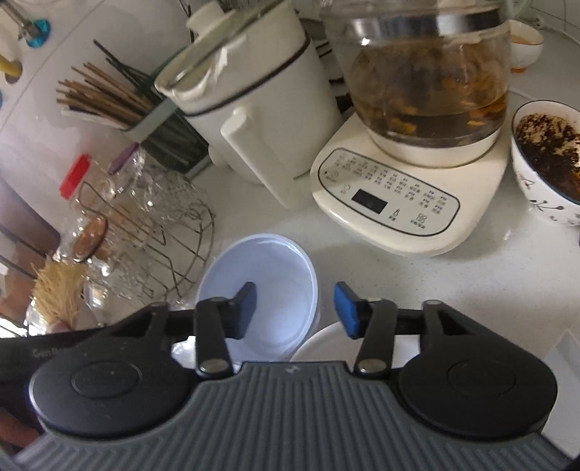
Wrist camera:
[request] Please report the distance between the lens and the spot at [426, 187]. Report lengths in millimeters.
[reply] 202 mm.
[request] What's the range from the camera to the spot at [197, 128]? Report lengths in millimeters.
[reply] 267 mm.
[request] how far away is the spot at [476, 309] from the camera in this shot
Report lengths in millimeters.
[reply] 168 mm.
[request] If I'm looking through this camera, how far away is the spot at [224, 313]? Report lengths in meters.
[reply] 0.095 m.
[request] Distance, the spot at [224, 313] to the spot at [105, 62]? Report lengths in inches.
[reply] 18.1 in.
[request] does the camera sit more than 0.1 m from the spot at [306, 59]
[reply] Yes.
